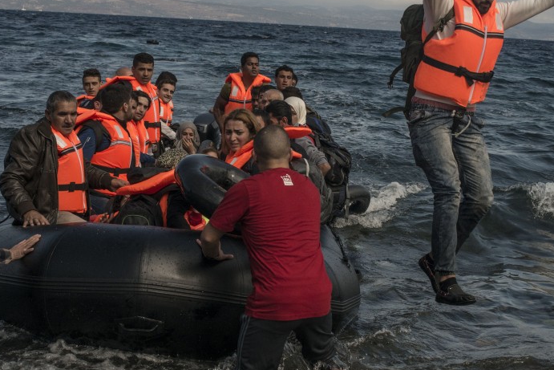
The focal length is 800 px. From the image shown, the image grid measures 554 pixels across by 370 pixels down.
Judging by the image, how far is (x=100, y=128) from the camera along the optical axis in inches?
289

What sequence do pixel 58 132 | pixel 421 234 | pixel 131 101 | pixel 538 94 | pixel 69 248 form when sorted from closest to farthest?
pixel 69 248 < pixel 58 132 < pixel 131 101 < pixel 421 234 < pixel 538 94

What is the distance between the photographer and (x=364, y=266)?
28.4ft

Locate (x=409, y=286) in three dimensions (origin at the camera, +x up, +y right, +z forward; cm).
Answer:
(-101, 132, 798)

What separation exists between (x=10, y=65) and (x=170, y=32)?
4205cm

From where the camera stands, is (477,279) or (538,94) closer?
(477,279)

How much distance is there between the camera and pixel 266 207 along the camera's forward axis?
4.45 m

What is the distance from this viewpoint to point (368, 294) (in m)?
7.61

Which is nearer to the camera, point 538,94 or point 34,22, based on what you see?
point 538,94

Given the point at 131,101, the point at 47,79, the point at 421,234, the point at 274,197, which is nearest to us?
the point at 274,197

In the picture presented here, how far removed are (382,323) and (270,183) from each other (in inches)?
109

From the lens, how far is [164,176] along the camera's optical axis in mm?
6093

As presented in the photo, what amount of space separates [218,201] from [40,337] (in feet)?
5.31

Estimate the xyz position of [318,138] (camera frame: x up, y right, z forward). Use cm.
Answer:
(47, 42, 797)

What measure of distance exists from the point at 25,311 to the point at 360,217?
5.88 metres

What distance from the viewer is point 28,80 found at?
24.9 metres

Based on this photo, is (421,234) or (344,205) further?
(421,234)

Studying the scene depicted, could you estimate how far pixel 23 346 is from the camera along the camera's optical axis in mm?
5818

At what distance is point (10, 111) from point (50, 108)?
43.4 ft

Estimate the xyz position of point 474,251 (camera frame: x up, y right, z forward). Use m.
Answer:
(-0.80, 2.36, 9.52)

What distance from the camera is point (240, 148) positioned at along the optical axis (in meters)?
6.13

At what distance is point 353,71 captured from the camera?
1417 inches

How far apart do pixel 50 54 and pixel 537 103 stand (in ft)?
69.7
